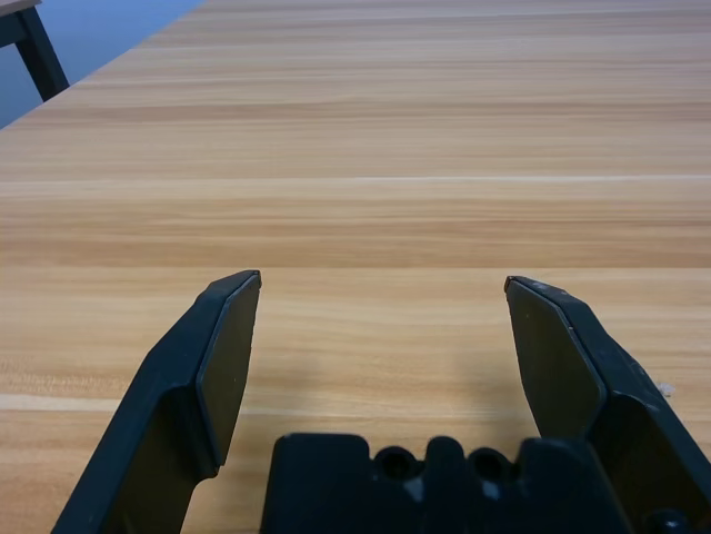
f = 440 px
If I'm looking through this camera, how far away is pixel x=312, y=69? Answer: 46.4 centimeters
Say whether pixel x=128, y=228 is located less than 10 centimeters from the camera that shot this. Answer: no
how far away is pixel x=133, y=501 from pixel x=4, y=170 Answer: 33.2 centimeters
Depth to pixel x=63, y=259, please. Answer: 21.9 centimeters
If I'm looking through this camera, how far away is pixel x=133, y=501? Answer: 6.3 centimeters
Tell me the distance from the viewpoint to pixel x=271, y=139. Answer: 32.8 centimeters
